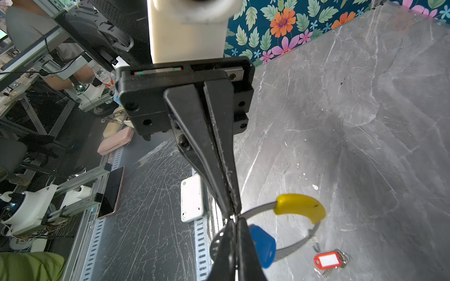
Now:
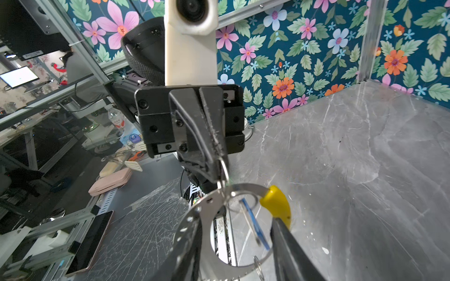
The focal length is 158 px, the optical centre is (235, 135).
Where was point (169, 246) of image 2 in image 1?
[178, 192]
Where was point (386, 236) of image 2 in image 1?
[372, 172]
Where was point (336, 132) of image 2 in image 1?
[338, 73]
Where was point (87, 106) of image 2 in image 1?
[67, 65]
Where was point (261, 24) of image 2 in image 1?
out of view
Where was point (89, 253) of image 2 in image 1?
[113, 200]
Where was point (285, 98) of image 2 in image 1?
[285, 36]
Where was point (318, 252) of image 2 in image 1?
[308, 188]
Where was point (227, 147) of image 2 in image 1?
moved
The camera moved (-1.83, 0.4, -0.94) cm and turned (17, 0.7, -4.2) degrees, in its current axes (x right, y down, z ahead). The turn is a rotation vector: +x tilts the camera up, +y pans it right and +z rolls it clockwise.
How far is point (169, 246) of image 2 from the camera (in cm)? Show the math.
In image 1: (178, 192)
Lens distortion: small, but non-square pixels can throw off triangulation
Estimated depth ≈ 42.3 cm
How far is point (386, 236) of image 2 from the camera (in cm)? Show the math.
In image 1: (372, 172)
Lens distortion: small, but non-square pixels can throw off triangulation
Estimated depth ≈ 31.4 cm
